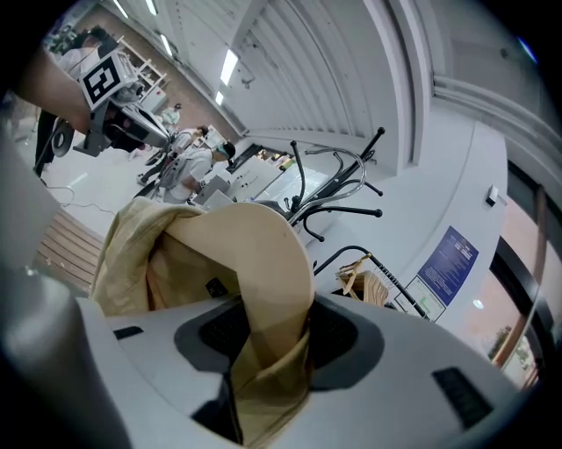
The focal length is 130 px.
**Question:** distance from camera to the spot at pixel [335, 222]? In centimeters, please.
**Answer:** 105.8 centimeters.

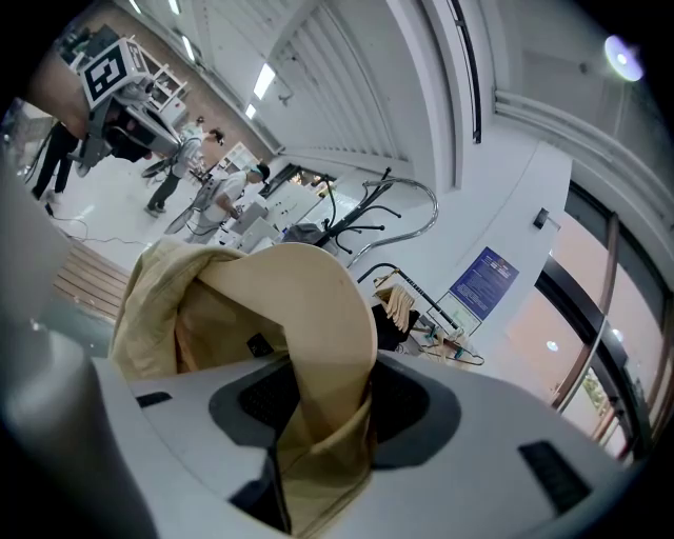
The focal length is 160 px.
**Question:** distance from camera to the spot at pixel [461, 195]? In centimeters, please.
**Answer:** 117.2 centimeters.

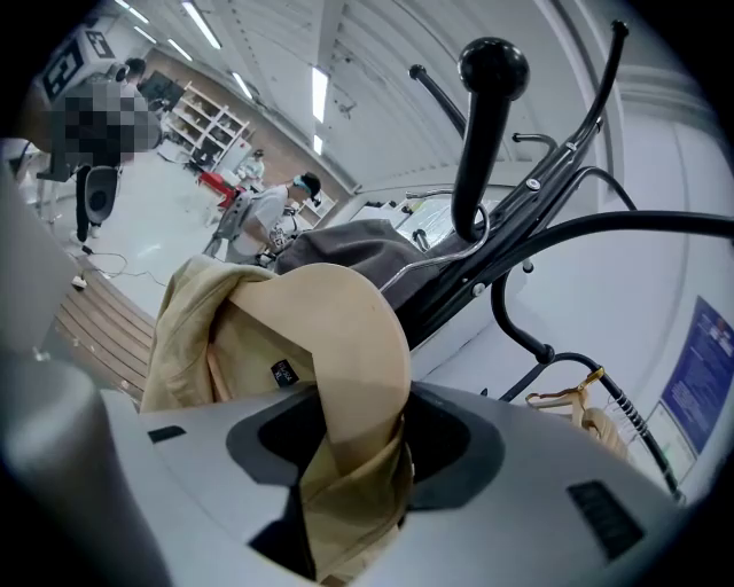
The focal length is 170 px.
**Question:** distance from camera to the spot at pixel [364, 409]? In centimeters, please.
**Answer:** 7.8 centimeters.

